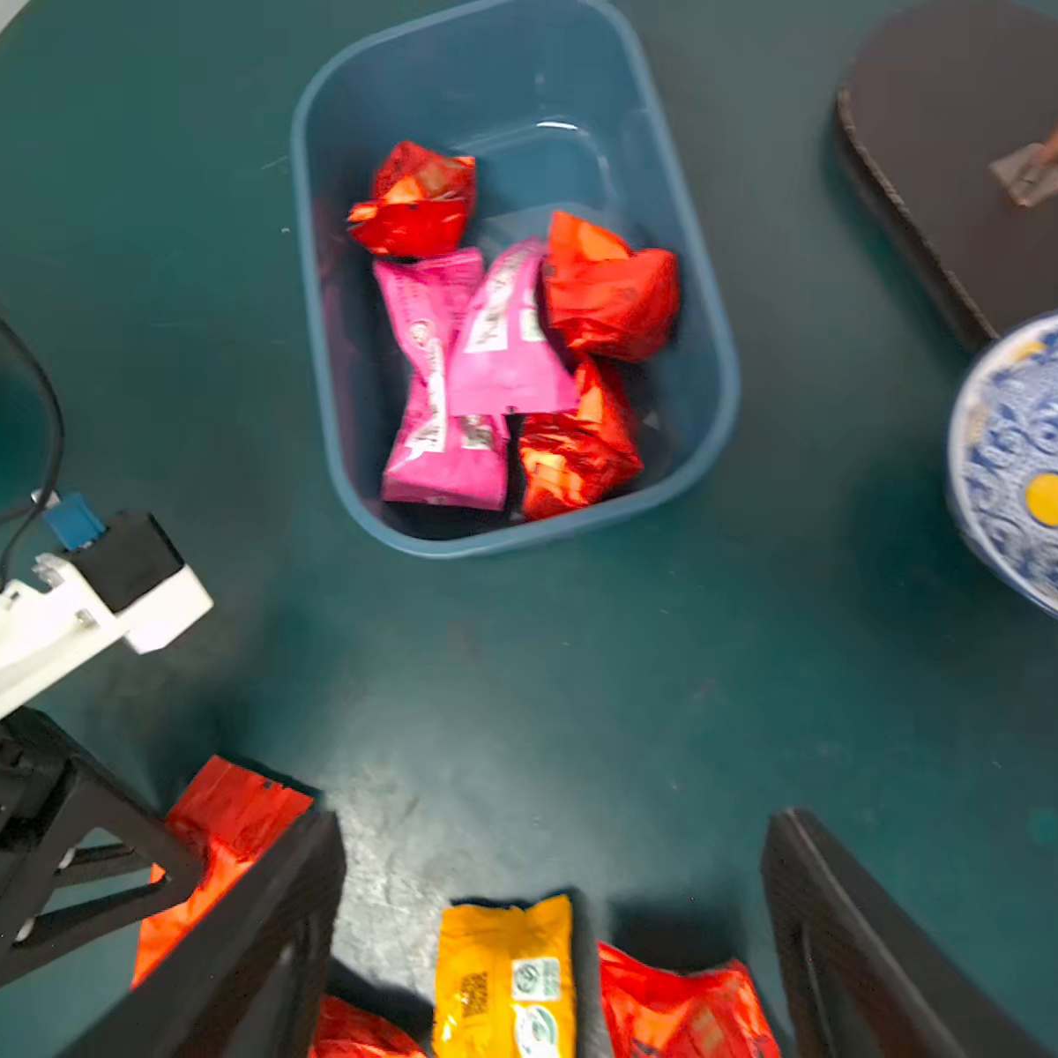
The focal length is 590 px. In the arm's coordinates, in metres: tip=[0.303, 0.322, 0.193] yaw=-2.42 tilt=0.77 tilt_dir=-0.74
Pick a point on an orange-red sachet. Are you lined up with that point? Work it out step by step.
Orange-red sachet: pixel (673, 1016)
Spot straight below the gripper: (577, 773)
Gap right in the image ≈ 0.033 m
Gap up in the image ≈ -0.076 m
Image right, in the arm's axes = (cos(yaw), sin(yaw)) = (cos(-2.42), sin(-2.42)) = (-0.751, -0.661)
Image up, in the arm's axes = (-sin(yaw), cos(yaw)) = (0.661, -0.751)
Move = gap right × image right + gap up × image up = 0.033 × (-0.751, -0.661) + (-0.076) × (0.661, -0.751) = (-0.075, 0.035) m
Target = tip + move = (0.303, 0.322) + (-0.075, 0.035) = (0.228, 0.357) m
Length of the move = √((-0.075)² + 0.035²) = 0.083 m
Lined up (within 0.02 m)? 0.083 ≥ 0.02, so no
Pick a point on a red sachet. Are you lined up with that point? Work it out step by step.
Red sachet: pixel (414, 218)
Spot straight below the gripper: (577, 773)
Gap right in the image ≈ -0.073 m
Gap up in the image ≈ 0.240 m
Image right, in the arm's axes = (cos(yaw), sin(yaw)) = (cos(-2.42), sin(-2.42)) = (-0.751, -0.661)
Image up, in the arm's axes = (-sin(yaw), cos(yaw)) = (0.661, -0.751)
Move = gap right × image right + gap up × image up = -0.073 × (-0.751, -0.661) + 0.240 × (0.661, -0.751) = (0.213, -0.132) m
Target = tip + move = (0.303, 0.322) + (0.213, -0.132) = (0.516, 0.190) m
Length of the move = √(0.213² + (-0.132)²) = 0.251 m
Lined up (within 0.02 m)? 0.251 ≥ 0.02, so no
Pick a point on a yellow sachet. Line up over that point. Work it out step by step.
Yellow sachet: pixel (502, 967)
Spot straight below the gripper: (577, 773)
Gap right in the image ≈ -0.029 m
Gap up in the image ≈ -0.064 m
Image right, in the arm's axes = (cos(yaw), sin(yaw)) = (cos(-2.42), sin(-2.42)) = (-0.751, -0.661)
Image up, in the arm's axes = (-sin(yaw), cos(yaw)) = (0.661, -0.751)
Move = gap right × image right + gap up × image up = -0.029 × (-0.751, -0.661) + (-0.064) × (0.661, -0.751) = (-0.021, 0.067) m
Target = tip + move = (0.303, 0.322) + (-0.021, 0.067) = (0.282, 0.389) m
Length of the move = √((-0.021)² + 0.067²) = 0.070 m
Already lined up (within 0.02 m)? 0.070 ≥ 0.02, so no
